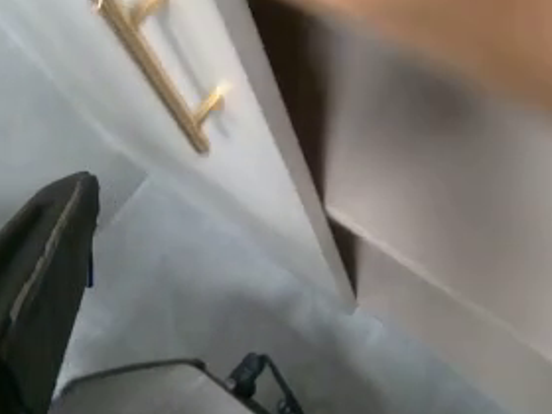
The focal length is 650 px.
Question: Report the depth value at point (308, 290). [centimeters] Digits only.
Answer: 90.8

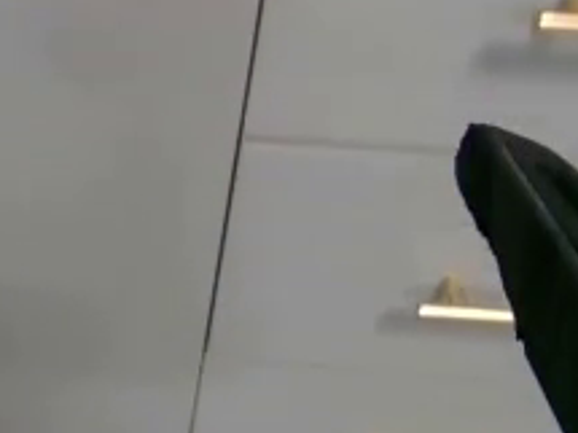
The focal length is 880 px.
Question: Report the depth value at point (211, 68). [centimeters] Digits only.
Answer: 44.5

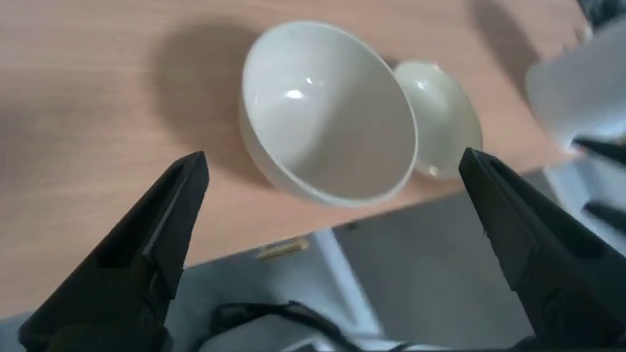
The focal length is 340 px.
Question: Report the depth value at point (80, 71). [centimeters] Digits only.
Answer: 21.4

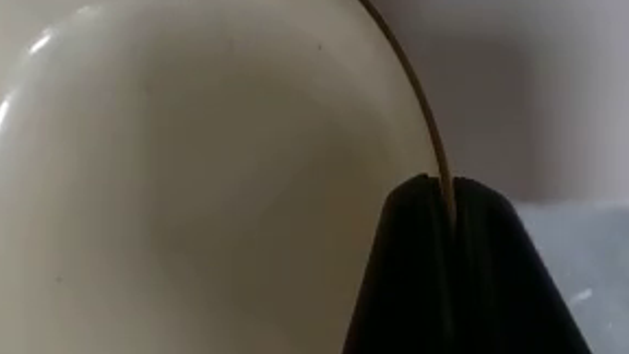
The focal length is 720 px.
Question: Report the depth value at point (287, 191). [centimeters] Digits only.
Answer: 16.6

